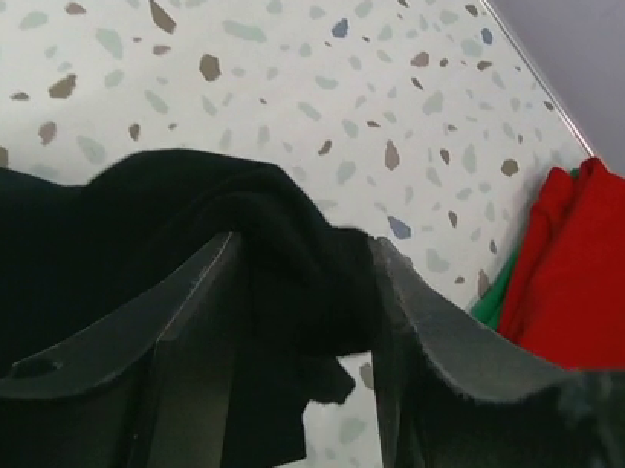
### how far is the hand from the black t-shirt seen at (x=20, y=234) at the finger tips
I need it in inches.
Approx. 8.3 in

